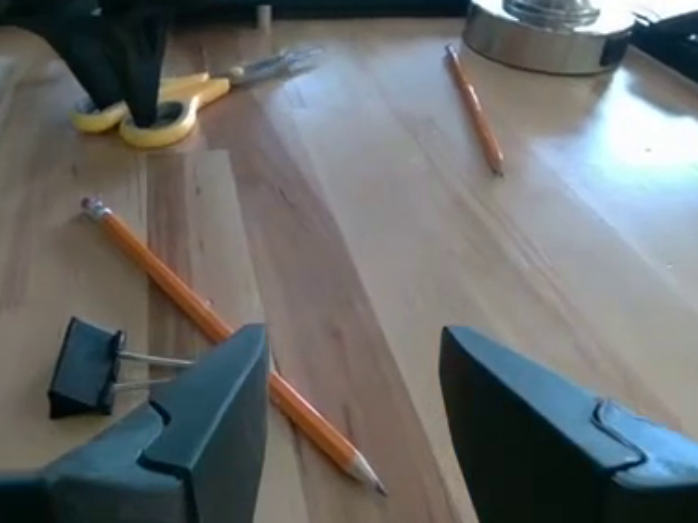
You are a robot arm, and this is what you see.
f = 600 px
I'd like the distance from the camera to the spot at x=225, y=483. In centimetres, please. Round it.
7 cm
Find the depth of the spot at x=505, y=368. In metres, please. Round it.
0.09 m
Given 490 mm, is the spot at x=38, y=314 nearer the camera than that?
yes
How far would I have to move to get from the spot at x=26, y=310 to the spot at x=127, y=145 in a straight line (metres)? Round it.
0.13 m
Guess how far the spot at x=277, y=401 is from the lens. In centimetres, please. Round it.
20 cm
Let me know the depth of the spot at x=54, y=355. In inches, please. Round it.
8 in
